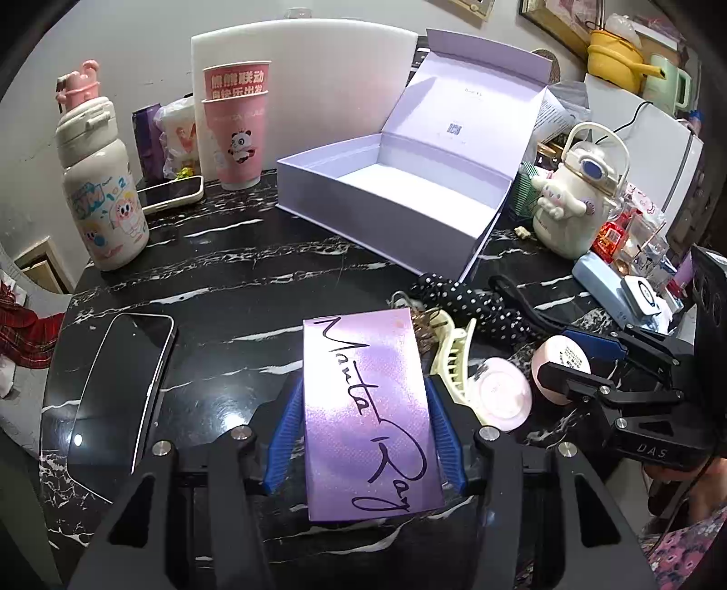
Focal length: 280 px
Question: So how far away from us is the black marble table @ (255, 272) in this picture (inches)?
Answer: 8.9

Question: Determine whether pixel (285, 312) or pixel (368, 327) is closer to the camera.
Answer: pixel (368, 327)

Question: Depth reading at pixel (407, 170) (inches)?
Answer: 16.1

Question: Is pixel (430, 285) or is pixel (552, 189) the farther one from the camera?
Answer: pixel (552, 189)

